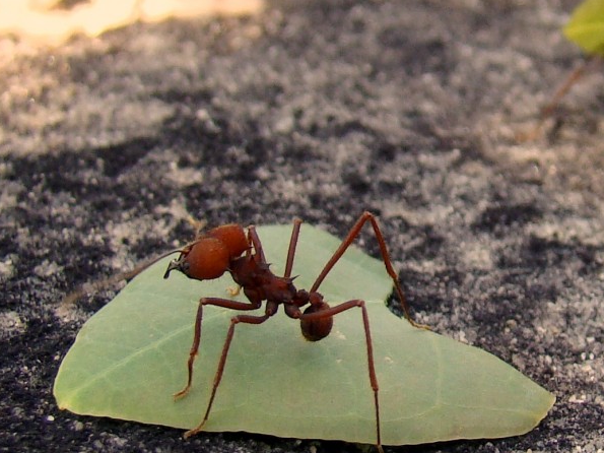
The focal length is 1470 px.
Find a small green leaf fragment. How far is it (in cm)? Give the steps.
Position in the image: (289, 363)
Endpoints: (74, 346), (553, 399)
Span in the image = sqrt((553 - 74)^2 + (399 - 346)^2) = 482 px
True span: about 2.0 cm
Depth = focal length * true span / span in the image = 1470 * 2.0 / 482 = 6.1 cm
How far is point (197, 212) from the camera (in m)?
0.07
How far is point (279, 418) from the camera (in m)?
0.06
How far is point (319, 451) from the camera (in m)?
0.06
